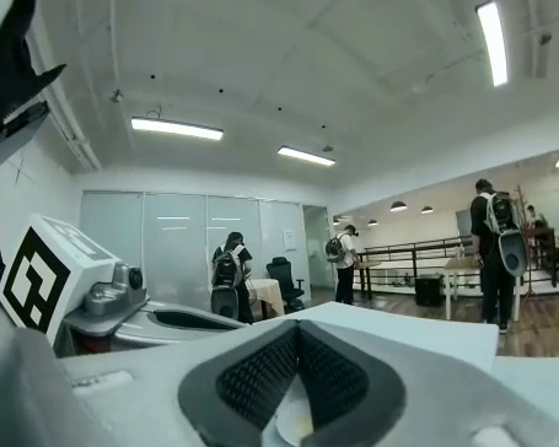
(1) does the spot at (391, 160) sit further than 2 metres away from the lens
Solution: Yes
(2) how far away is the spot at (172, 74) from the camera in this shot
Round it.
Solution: 2.0 metres
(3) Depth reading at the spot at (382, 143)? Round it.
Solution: 3.5 metres
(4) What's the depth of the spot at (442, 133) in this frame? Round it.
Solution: 2.4 metres
